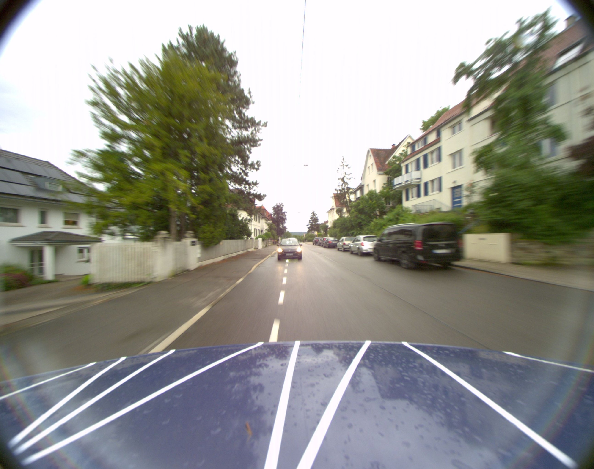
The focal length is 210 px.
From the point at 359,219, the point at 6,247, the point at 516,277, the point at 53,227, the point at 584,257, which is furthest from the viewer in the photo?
the point at 359,219

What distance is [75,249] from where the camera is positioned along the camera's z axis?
18087 millimetres

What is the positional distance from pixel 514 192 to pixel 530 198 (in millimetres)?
556

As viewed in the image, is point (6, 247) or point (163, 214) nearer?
point (163, 214)

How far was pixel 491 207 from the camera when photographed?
902cm

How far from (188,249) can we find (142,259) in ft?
6.86

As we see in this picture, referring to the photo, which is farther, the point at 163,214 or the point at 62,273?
the point at 62,273

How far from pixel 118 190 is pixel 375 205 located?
998 inches

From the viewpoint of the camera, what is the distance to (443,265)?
28.9 feet

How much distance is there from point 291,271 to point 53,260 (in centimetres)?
1728

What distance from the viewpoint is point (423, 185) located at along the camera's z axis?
22306 millimetres

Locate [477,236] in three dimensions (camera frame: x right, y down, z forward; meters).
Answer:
(8.47, -0.03, 9.82)

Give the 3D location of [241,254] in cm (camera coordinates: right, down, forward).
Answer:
(-486, 148, 1778)

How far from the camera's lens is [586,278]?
5879mm

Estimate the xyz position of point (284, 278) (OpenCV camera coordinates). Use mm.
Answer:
(-526, 1637, 8197)

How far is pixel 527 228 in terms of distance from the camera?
327 inches

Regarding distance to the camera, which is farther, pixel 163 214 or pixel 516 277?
pixel 163 214

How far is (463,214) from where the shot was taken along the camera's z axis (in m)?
15.1

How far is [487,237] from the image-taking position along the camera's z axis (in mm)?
9378

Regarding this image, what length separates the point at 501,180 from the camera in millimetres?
8851

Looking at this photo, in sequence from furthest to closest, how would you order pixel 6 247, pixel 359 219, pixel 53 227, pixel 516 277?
pixel 359 219
pixel 53 227
pixel 6 247
pixel 516 277

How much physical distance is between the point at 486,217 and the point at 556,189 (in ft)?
9.41

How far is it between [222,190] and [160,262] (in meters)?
4.19
